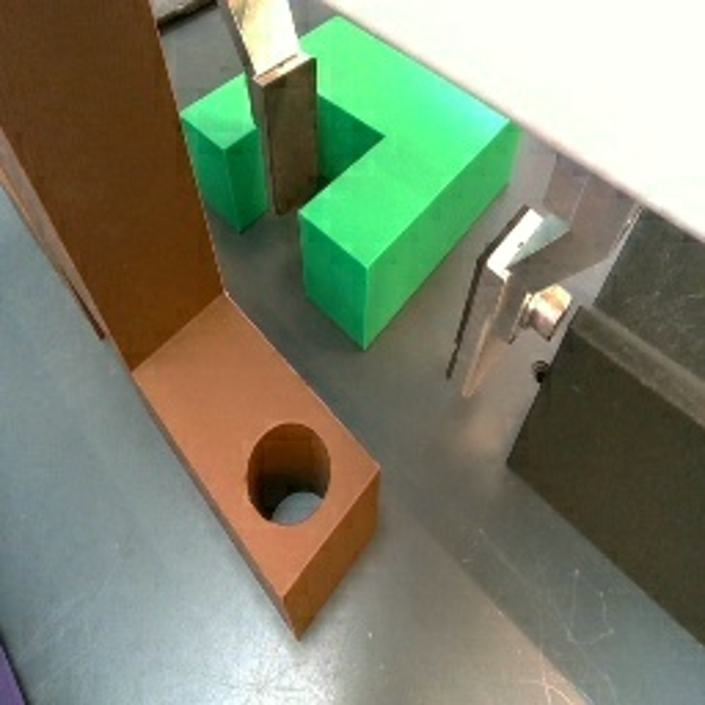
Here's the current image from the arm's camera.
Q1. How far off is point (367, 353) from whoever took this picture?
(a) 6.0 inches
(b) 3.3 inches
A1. (a) 6.0 inches

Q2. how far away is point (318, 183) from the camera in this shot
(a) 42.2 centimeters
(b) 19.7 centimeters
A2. (b) 19.7 centimeters

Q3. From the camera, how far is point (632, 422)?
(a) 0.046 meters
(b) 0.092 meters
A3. (b) 0.092 meters

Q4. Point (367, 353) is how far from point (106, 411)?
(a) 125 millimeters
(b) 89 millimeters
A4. (b) 89 millimeters

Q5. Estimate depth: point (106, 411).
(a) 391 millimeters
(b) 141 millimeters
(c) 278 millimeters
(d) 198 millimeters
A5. (b) 141 millimeters

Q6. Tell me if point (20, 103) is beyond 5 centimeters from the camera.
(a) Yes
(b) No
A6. (a) Yes

